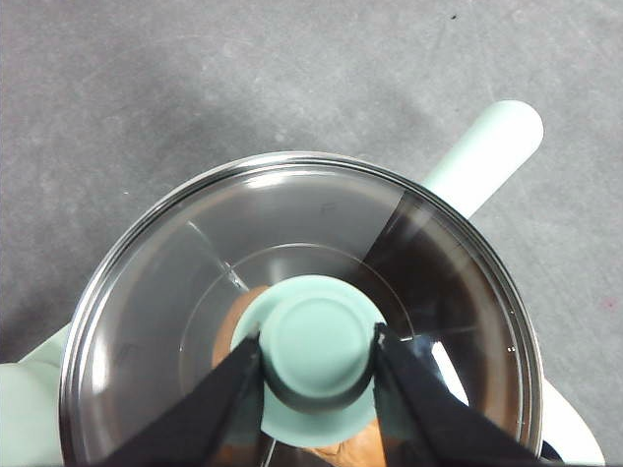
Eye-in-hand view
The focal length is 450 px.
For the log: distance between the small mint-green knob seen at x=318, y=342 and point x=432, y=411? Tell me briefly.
About 3.6 cm.
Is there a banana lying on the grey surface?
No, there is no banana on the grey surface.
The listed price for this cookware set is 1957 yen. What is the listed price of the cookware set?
The listed price is 1957 yen.
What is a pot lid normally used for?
Covering a pot while cooking
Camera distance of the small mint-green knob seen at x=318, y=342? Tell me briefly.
Estimated at 10.9 cm.
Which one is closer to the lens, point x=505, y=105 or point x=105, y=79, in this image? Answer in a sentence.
The closer one is point x=505, y=105.
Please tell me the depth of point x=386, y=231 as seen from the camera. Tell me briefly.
Depth: 17.8 cm.
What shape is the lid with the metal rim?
Round
